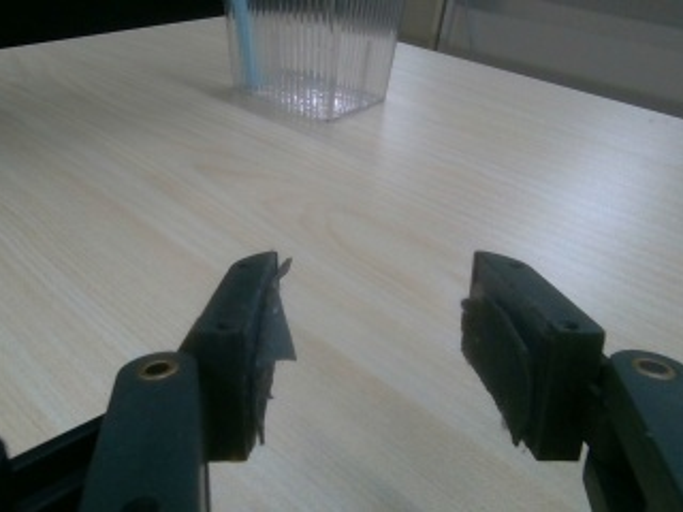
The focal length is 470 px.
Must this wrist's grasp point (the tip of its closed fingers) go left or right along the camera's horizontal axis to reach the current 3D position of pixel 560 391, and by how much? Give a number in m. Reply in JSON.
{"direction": "right", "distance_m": 0.027}

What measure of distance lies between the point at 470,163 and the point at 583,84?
147.7cm

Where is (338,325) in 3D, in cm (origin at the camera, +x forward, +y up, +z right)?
(18.1, -2.7, -0.1)

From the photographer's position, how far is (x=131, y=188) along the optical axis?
243 millimetres

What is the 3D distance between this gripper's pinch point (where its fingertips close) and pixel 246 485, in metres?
0.069

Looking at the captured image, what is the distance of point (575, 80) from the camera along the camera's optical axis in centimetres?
151.3

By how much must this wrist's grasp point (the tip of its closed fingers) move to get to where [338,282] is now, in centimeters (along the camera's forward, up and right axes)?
(8.8, -0.5, -0.8)

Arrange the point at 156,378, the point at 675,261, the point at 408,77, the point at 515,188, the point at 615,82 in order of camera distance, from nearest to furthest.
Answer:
the point at 156,378
the point at 675,261
the point at 515,188
the point at 408,77
the point at 615,82

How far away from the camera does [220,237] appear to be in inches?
8.54

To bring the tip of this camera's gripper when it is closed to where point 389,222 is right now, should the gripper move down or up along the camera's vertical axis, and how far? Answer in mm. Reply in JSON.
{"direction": "up", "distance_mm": 24}

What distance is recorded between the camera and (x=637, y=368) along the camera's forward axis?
66mm

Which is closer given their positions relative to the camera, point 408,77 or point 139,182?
point 139,182

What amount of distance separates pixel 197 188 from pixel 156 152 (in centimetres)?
5.0

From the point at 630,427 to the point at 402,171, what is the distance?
23.7 cm

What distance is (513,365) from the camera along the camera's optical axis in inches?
3.17

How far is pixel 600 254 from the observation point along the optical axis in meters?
0.235

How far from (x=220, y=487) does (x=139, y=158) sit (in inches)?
8.01

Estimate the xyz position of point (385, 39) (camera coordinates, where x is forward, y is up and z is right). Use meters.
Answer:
(0.337, 0.158, 0.032)

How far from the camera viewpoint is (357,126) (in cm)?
33.2

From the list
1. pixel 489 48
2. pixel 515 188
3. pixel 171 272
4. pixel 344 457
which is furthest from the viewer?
pixel 489 48

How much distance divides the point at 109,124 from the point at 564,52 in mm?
1575

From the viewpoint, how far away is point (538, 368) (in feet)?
0.242

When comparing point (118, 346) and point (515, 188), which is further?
point (515, 188)

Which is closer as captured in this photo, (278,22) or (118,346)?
(118,346)

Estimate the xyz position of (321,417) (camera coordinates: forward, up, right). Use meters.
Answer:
(0.149, -0.052, -0.007)

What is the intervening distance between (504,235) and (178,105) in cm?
24.4

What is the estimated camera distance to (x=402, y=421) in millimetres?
151
